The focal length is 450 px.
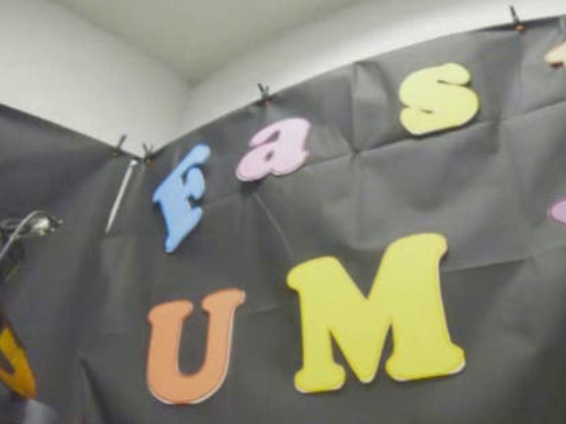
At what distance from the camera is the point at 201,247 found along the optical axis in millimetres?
1245

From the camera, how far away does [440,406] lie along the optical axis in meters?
0.664

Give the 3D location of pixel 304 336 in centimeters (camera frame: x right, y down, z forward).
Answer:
(4.1, 28.8, 90.1)

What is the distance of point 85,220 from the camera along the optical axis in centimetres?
149.9

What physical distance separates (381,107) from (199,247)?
2.067 ft

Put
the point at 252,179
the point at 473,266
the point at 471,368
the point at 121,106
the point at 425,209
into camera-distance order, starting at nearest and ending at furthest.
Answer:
the point at 471,368 → the point at 473,266 → the point at 425,209 → the point at 252,179 → the point at 121,106

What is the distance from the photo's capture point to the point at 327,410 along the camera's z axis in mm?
780

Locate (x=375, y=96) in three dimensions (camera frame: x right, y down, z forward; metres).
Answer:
(0.223, -0.366, 1.196)

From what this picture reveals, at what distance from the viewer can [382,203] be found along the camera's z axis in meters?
0.975

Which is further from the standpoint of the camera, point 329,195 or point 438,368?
point 329,195

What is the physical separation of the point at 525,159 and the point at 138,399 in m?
1.134

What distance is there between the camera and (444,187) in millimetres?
915

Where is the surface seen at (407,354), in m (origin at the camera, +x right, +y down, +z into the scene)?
(0.222, 0.289, 0.750)

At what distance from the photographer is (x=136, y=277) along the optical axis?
133.1cm

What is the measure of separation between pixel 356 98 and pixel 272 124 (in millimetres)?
277

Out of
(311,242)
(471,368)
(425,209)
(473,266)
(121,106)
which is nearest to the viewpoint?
(471,368)

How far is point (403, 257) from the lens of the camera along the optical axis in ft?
2.845

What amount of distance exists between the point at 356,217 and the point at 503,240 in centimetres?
33.0

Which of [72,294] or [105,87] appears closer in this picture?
[72,294]

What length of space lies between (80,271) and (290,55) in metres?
1.463

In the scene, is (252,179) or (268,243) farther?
(252,179)

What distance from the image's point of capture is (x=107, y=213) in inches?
62.08

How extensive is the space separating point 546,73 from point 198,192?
1010mm
